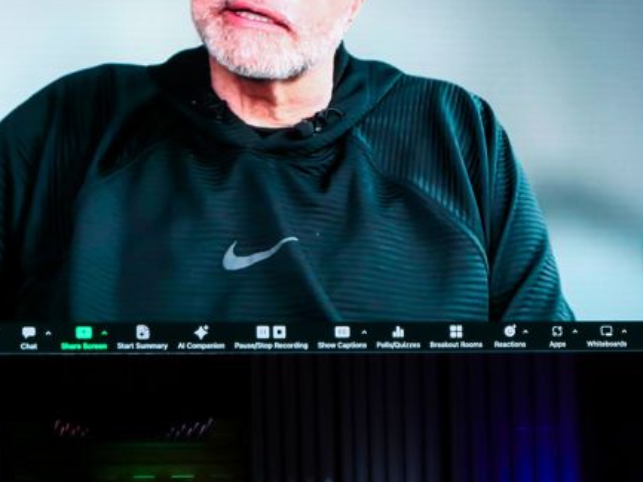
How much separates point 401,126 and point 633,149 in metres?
1.01

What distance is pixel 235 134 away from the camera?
6.93 m

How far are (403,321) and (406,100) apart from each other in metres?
0.98

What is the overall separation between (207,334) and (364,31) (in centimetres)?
152

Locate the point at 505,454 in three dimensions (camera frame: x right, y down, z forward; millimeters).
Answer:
(1695, 1973, 15095)

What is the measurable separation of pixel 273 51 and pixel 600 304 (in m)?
1.76

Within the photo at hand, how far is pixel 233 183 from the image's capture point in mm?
6849

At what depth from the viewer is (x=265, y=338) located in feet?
21.9

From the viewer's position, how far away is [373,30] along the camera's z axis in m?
7.15

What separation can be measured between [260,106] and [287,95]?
0.41ft

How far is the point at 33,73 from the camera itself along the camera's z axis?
6.82 meters

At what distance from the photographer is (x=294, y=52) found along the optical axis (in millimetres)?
7036

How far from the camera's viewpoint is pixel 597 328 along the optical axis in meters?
6.98

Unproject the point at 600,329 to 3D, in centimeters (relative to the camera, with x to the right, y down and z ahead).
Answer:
(118, 38, 699)

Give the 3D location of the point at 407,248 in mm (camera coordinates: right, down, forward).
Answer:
(361, 33, 6926)

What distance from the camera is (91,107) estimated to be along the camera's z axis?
6885 millimetres

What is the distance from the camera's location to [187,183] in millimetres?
6841

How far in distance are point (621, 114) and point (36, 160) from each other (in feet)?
8.29
